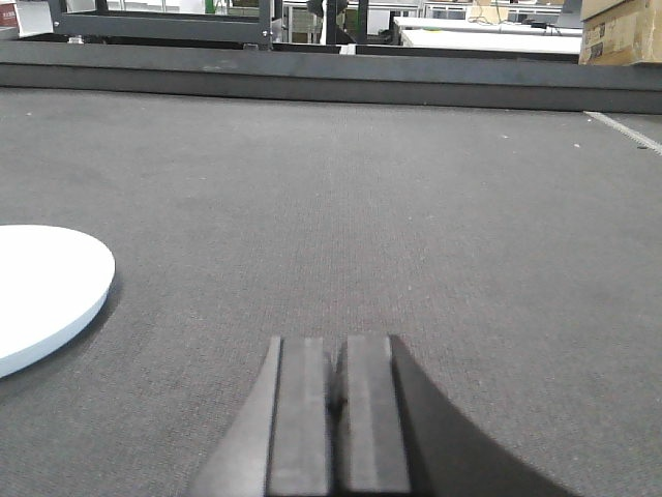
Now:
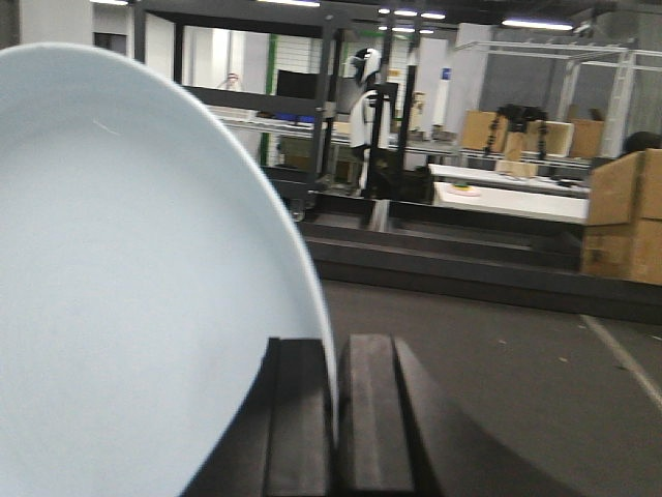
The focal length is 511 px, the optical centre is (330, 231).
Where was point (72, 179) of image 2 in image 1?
out of view
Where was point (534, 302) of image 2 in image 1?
[532, 104]
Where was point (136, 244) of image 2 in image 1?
out of view
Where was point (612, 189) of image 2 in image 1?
out of view
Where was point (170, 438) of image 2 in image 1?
out of view
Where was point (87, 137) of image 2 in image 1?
out of view
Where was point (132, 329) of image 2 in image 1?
out of view
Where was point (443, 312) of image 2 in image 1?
[432, 118]
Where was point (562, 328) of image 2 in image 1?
[568, 122]
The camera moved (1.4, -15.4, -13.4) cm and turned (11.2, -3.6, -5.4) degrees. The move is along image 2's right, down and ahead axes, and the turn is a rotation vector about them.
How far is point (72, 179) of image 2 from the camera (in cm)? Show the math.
Match in image 1: out of view, so can't triangulate
Estimated depth ≈ 15.8 cm
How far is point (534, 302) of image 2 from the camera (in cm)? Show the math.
Match in image 1: (532, 104)
Lens distortion: small
Corrected for the turn = (532, 104) rotated by (-11.2, 3.6, 5.4) degrees = (571, 225)
Shift in y = 225 - 302 = -77 px
Pixels from centre = 225 - 231 = -6 px
Depth = (focal length * move down - pixels from centre * move ahead) / shift = (511 * (-15.4) - (-6) * (-13.4)) / (-77) = (-7869.4 - 80.4) / (-77) = -7949.8 / (-77) = 103.2 cm
